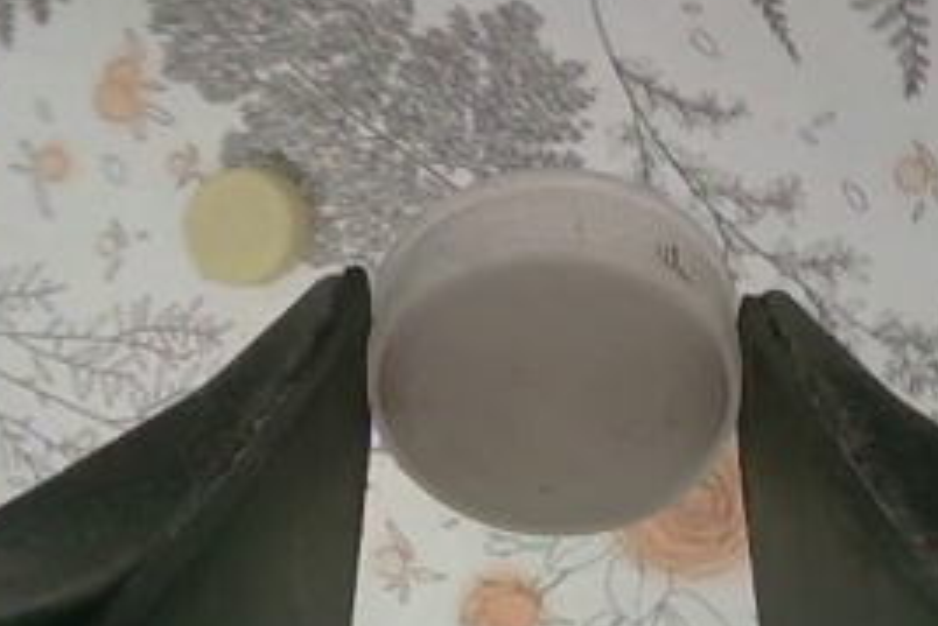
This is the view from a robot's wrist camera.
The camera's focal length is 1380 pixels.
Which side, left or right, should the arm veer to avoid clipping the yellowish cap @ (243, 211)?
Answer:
Right.
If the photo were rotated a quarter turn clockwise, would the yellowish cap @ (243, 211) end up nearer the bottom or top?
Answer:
Top.
